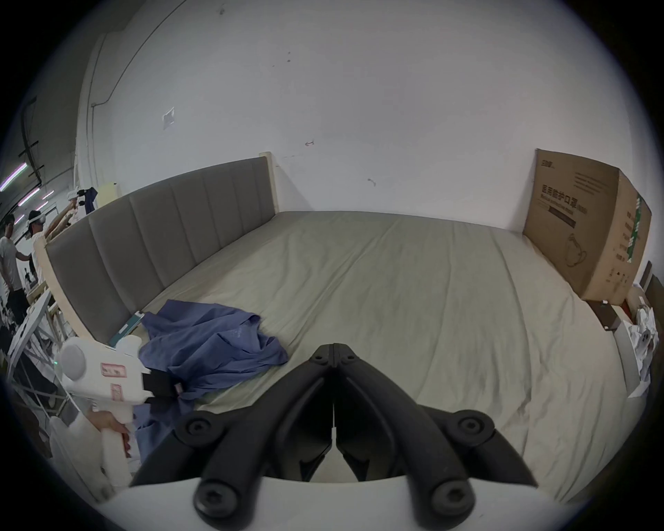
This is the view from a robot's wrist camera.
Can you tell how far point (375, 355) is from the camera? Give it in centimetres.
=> Maybe 31.6cm.
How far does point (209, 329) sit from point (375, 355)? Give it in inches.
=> I'd say 13.7in.
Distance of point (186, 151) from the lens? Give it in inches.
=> Looks like 46.7in.
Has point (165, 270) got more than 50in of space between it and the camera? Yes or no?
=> no
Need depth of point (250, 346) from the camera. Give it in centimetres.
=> It's about 33.7cm away.
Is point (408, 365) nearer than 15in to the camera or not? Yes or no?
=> yes
